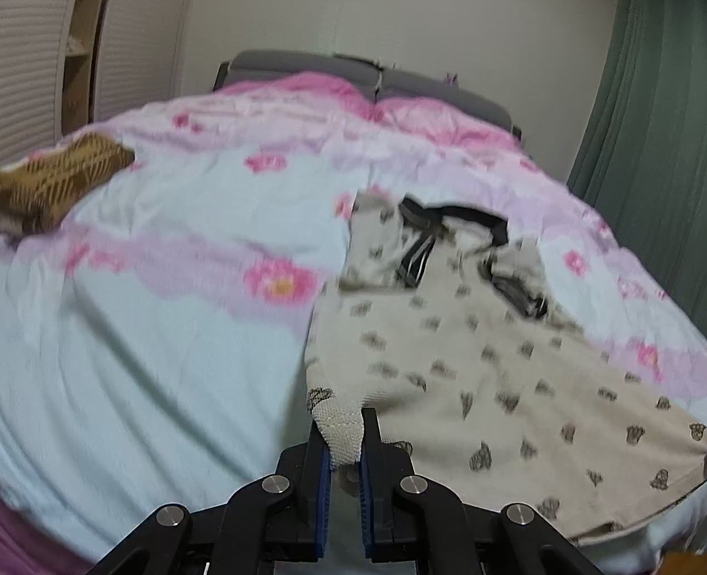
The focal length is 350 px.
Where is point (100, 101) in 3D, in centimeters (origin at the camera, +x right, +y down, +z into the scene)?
(-125.9, -101.1, 122.8)

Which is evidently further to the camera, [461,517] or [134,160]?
[134,160]

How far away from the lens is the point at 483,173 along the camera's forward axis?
29.21 inches

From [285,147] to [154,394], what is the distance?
1.776ft

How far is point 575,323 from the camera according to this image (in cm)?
39.5

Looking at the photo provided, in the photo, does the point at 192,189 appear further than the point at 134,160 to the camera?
No

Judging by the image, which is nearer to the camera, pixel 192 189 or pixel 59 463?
pixel 59 463

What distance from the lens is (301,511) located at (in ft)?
0.22

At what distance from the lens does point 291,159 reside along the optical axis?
20.88 inches

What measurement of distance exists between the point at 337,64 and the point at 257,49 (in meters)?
0.53

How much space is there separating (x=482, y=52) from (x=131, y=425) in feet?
8.56

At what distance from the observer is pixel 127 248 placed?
12.49 inches

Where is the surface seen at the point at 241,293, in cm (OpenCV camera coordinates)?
(-10.6, 0.5, 31.8)

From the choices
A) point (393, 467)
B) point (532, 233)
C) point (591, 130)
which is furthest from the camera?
point (591, 130)

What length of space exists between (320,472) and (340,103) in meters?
1.29

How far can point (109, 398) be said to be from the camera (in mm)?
166

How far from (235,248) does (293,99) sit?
0.93 m

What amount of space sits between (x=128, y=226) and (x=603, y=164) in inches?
101.92

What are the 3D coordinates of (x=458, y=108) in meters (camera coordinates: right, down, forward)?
(0.635, -1.108, 1.846)

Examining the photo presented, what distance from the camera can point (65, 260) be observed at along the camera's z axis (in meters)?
0.27

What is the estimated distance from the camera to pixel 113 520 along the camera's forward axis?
0.11 metres

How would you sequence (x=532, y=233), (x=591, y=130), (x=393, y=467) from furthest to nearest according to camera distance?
1. (x=591, y=130)
2. (x=532, y=233)
3. (x=393, y=467)

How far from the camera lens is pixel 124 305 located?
0.22 metres
